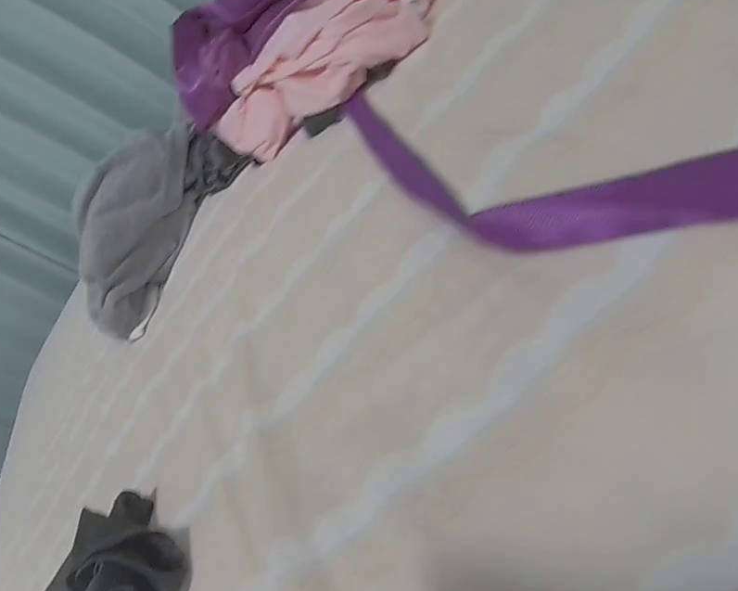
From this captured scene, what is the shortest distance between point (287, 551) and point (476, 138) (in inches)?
7.67

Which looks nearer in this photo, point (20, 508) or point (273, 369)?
point (273, 369)

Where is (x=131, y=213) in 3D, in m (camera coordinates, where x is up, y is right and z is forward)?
(0.097, -0.258, 0.499)

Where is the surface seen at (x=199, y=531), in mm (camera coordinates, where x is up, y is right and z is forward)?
(-119, -88, 219)

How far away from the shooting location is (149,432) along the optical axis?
13.03 inches

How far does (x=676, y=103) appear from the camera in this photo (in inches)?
5.78

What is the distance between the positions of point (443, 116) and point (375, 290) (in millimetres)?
103

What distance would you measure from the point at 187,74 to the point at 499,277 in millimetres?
369

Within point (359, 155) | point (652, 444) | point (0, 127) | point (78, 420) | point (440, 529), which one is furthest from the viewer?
point (0, 127)

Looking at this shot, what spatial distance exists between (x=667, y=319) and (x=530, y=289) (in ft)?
0.157

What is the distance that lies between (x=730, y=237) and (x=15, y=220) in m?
1.957

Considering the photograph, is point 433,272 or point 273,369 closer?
point 433,272

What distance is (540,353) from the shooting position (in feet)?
0.459

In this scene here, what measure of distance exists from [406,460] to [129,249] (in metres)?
0.447

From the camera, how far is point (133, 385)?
0.412 m

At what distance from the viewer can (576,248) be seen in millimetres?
151

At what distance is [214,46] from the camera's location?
390mm

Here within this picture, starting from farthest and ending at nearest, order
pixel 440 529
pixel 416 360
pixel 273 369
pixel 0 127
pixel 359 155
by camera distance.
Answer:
pixel 0 127 > pixel 359 155 > pixel 273 369 > pixel 416 360 > pixel 440 529

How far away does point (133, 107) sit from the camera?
1446 millimetres

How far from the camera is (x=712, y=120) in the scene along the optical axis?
13.3 cm

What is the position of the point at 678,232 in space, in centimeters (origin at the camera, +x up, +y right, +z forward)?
(2.1, 8.7, 12.6)

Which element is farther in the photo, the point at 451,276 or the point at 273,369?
the point at 273,369

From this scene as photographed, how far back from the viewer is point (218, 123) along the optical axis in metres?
0.448
